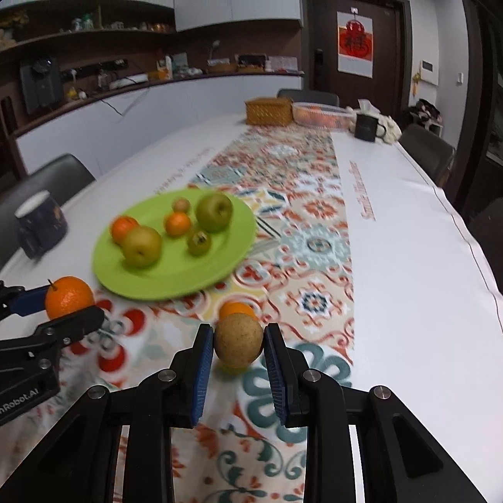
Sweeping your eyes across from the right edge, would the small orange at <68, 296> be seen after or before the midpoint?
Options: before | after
after
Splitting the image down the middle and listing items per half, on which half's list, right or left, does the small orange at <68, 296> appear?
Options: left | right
left
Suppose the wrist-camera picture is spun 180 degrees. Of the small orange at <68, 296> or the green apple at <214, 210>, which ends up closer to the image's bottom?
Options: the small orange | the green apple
the green apple
